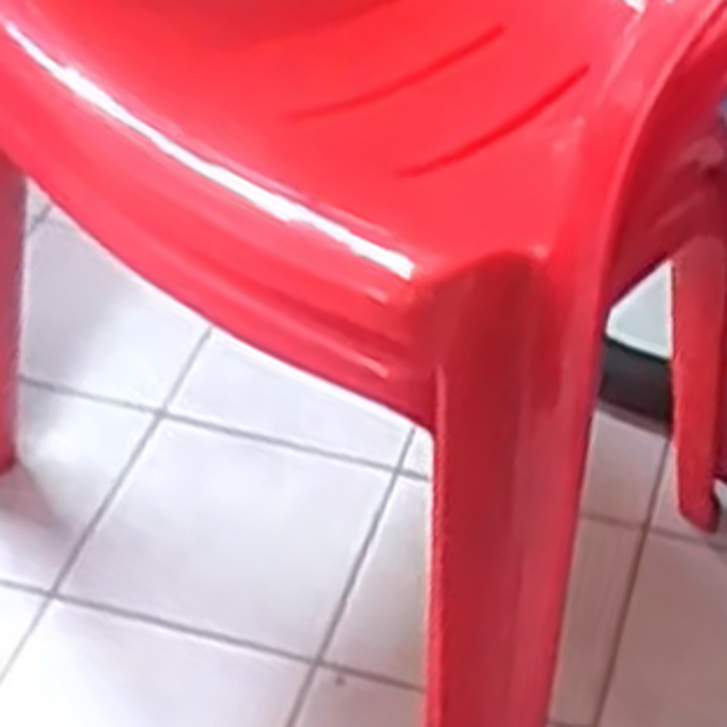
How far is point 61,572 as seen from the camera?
4.129 ft

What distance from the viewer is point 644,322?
1358 mm

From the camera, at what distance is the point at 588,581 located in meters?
1.27

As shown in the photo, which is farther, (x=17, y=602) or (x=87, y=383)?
(x=87, y=383)

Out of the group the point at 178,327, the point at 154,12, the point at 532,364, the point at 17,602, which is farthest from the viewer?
the point at 178,327

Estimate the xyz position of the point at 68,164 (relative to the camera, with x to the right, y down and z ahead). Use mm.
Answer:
(-160, -109, 982)

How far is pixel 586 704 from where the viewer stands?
1.21 metres

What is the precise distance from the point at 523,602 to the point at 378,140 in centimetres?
26.3

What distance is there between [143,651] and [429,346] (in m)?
0.45

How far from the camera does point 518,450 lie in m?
0.90

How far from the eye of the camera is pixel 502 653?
39.32 inches

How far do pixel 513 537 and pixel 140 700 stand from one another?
0.38m

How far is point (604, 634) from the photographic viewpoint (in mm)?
1247

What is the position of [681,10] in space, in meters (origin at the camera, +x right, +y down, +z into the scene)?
(0.149, -0.166, 0.822)

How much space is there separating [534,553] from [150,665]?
380mm

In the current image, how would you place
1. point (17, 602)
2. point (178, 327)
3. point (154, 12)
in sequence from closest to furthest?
point (154, 12) < point (17, 602) < point (178, 327)

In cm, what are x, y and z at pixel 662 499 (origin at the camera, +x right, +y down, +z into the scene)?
(22.3, 10.2, 132.1)

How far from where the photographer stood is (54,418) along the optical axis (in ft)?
4.41

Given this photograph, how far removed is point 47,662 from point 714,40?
636 mm

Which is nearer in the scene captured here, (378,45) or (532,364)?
(532,364)

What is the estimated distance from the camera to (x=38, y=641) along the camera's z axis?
124.0 centimetres

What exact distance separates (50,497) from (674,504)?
0.45m
